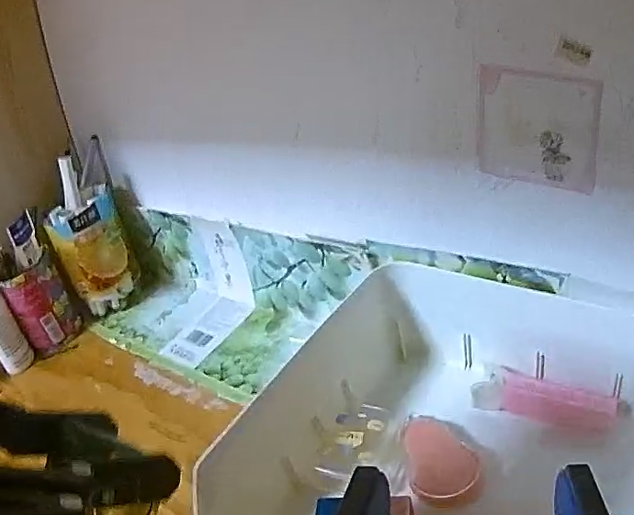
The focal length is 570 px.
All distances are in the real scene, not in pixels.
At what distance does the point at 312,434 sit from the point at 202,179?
26.1 cm

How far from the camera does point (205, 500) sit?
30.4 centimetres

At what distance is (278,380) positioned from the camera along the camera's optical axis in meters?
0.347

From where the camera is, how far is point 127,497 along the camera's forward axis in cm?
17.3

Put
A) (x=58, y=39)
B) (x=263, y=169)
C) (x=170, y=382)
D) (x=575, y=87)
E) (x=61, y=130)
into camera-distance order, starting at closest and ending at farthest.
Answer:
(x=575, y=87) < (x=263, y=169) < (x=170, y=382) < (x=58, y=39) < (x=61, y=130)

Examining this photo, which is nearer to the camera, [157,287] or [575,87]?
[575,87]

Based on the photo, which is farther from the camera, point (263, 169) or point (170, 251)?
point (170, 251)

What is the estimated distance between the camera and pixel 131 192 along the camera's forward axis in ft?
2.021

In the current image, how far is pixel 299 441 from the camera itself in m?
0.367

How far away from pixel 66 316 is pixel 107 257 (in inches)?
3.37

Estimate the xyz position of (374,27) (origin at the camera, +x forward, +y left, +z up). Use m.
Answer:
(0.333, -0.028, 0.144)

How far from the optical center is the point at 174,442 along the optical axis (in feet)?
1.455

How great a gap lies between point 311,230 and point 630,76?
0.908ft

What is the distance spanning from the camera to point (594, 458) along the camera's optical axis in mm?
325

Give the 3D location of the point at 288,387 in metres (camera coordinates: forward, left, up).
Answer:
(0.354, 0.020, -0.081)

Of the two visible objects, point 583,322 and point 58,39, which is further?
point 58,39

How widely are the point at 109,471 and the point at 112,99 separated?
1.535 feet

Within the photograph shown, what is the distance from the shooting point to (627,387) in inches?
13.32

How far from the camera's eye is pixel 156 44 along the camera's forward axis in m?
0.468

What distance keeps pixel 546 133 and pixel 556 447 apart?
0.209 m

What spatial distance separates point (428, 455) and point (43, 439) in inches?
9.64

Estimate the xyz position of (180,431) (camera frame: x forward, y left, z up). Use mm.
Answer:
(451, 119, -139)

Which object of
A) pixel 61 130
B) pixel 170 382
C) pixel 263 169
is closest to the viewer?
pixel 263 169
